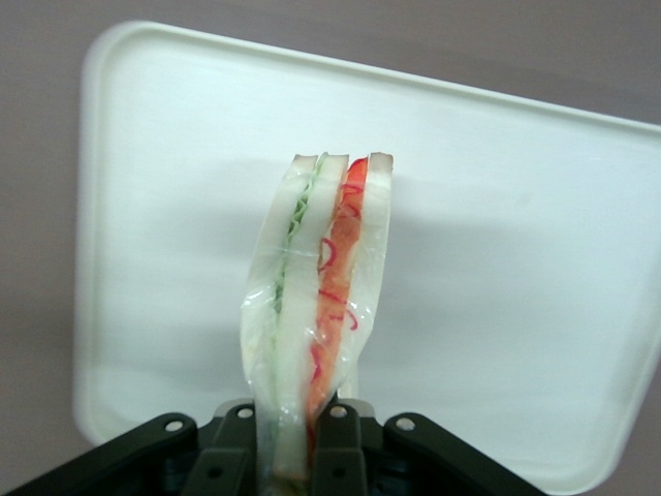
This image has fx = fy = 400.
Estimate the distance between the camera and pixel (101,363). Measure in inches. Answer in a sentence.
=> The distance between the camera and pixel (101,363) comes out to 10.3 in.
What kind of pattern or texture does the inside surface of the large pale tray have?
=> Plain and smooth
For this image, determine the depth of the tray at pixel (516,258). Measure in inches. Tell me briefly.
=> The tray at pixel (516,258) sits 10.4 in from the camera.
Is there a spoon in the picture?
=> No, there isn't.
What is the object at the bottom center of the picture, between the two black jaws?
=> It is a sandwich in clear plastic wrap.
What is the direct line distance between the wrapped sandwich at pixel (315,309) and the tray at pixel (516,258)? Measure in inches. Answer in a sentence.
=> The distance separating the wrapped sandwich at pixel (315,309) and the tray at pixel (516,258) is roughly 7.6 in.
